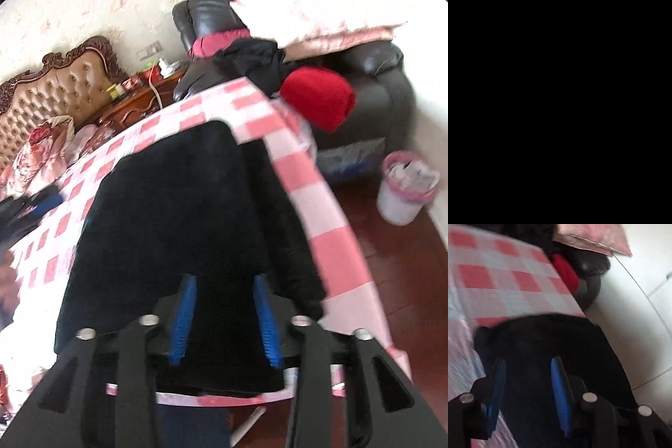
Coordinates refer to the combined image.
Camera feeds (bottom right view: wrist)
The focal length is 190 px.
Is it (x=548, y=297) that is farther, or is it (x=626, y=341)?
(x=626, y=341)

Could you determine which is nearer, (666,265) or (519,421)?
(519,421)

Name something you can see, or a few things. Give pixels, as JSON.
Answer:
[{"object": "pants", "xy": [548, 342]}]

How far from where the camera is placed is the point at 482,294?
229mm

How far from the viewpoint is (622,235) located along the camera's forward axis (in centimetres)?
86.9

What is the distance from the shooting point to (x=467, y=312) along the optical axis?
197mm

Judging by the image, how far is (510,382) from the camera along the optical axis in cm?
17.4

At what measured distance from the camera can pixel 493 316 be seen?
223 mm

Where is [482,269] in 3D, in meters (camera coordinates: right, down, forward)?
(-0.120, -0.104, 0.260)

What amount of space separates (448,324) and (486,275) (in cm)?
11.9

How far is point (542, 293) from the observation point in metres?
0.337

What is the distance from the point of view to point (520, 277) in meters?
0.318

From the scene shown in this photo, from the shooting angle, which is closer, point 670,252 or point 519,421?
point 519,421

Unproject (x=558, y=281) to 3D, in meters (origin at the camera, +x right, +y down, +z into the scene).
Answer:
(-0.001, -0.126, 0.418)

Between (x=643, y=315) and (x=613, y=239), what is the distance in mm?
437

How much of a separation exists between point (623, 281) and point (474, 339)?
1.006 m

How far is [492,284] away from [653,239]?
1.004 metres

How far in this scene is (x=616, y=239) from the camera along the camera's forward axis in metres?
0.839
